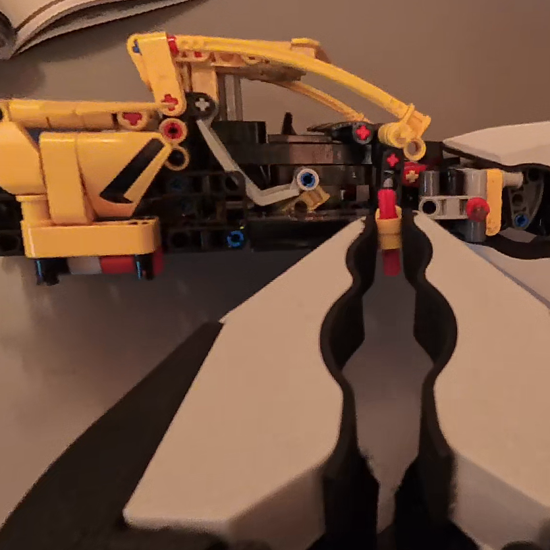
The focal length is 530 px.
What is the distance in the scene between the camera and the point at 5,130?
6.00 inches

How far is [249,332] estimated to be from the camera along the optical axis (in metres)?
0.096

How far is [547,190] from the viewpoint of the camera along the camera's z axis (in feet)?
0.602

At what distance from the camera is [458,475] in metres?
0.067

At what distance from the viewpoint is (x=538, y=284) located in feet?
0.592

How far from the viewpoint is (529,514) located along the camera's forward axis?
0.059 metres

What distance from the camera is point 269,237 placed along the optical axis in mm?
172

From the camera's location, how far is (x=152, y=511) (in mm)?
70

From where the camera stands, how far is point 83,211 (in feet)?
0.506
